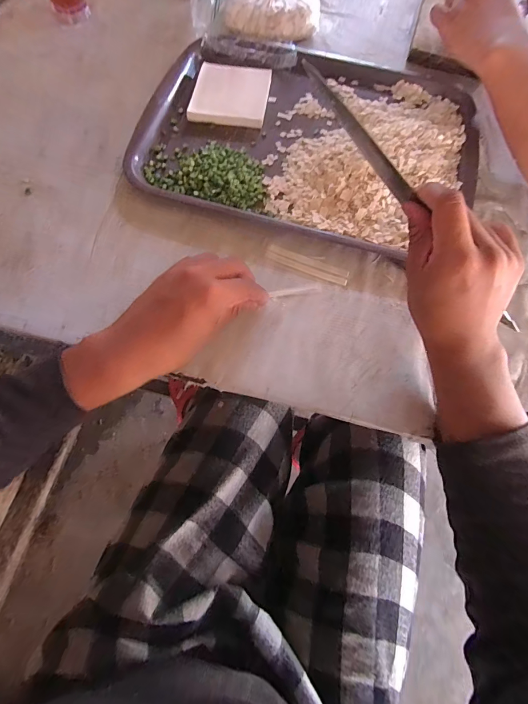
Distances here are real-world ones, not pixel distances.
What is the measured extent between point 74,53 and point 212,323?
1.636 feet

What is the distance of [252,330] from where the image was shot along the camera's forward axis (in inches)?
14.30

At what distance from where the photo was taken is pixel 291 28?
45.2cm

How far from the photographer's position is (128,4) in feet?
1.61

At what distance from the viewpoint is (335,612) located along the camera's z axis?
0.42 m

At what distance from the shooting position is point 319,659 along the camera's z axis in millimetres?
418

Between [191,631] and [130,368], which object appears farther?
[191,631]

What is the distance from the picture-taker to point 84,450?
1.14 meters

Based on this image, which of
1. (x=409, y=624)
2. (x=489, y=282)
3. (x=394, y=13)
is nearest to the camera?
(x=489, y=282)

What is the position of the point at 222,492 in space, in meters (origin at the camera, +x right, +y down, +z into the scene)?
(-0.048, 0.164, 0.445)

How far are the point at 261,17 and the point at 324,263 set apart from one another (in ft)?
1.33

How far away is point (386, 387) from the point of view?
1.133 feet

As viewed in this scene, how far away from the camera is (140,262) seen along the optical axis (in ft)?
1.26

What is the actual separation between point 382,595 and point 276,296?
1.156 ft

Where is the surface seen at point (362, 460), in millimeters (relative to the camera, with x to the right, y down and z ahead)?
(124, 130, 448)

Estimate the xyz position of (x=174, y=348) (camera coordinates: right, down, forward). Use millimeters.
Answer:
(-76, -6, 300)

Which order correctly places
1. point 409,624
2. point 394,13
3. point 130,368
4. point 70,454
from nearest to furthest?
point 130,368, point 409,624, point 394,13, point 70,454

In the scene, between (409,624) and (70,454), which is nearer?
(409,624)

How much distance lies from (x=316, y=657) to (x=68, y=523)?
97.7cm

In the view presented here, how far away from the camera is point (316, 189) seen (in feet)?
1.27

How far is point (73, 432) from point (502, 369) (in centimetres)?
117.3

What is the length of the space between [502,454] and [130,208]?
448 mm

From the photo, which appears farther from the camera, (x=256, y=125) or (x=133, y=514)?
(x=133, y=514)
